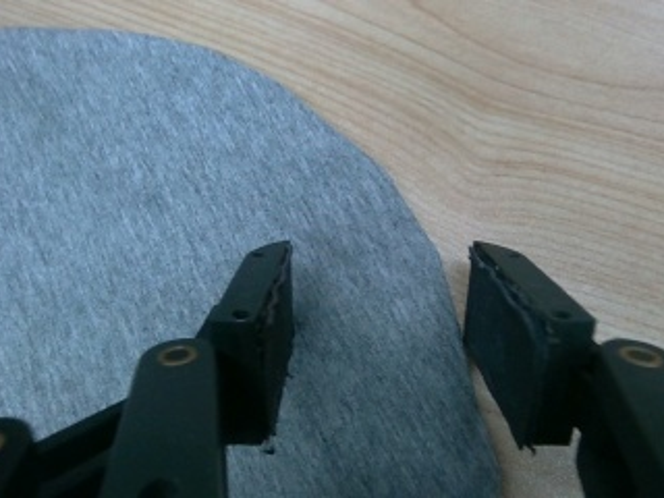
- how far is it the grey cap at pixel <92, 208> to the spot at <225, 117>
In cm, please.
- 4.3 cm.
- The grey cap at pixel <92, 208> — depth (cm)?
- 12.1 cm.
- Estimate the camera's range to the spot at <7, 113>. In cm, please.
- 13.0 cm.
